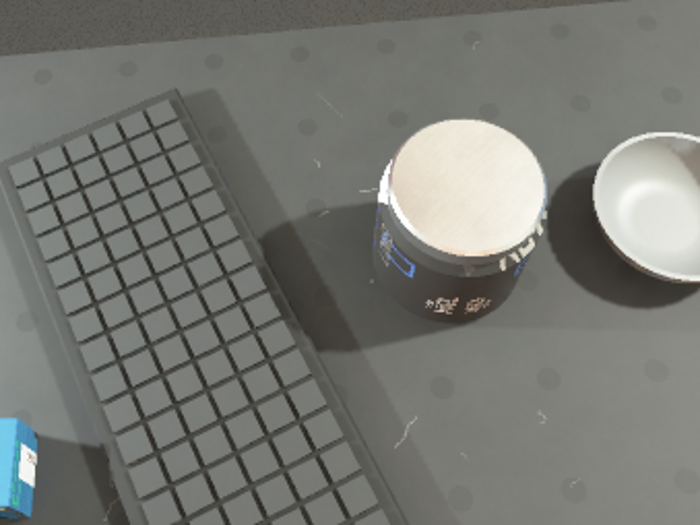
Question: please estimate depth for the jar at pixel 457,220
Answer: Looking through the camera, the jar at pixel 457,220 is about 45.5 cm away.

Question: please estimate depth for the bowl at pixel 680,207
Answer: Looking through the camera, the bowl at pixel 680,207 is about 56.5 cm away.

Question: please estimate depth for the surface at 108,333
Answer: Looking through the camera, the surface at 108,333 is about 51.0 cm away.

